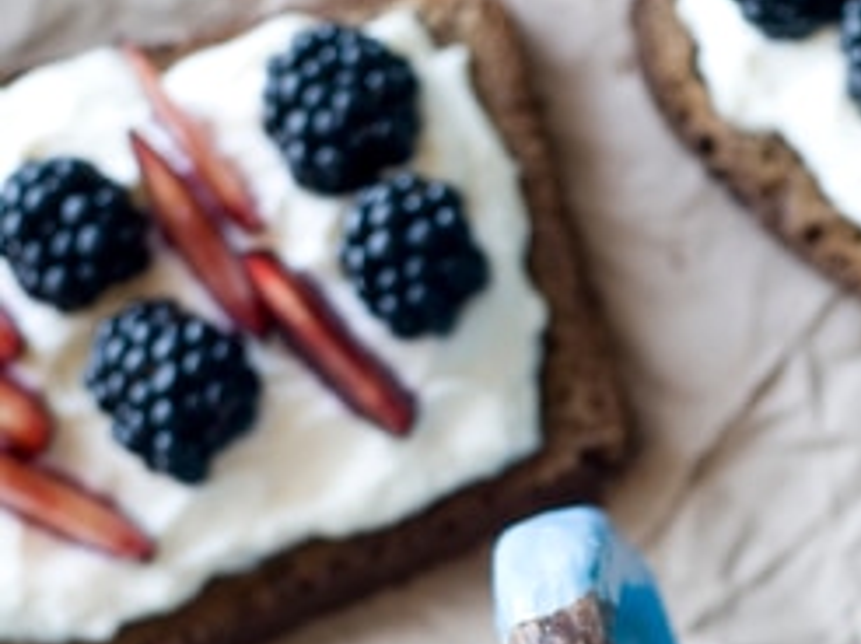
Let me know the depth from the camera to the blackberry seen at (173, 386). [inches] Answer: 21.4 in
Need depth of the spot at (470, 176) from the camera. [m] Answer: 0.560 m
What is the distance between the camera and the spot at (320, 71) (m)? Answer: 0.554 m
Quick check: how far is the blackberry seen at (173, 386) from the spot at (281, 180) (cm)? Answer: 3.4 cm
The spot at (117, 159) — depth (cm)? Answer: 56.4 cm
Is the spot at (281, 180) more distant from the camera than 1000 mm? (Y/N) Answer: N
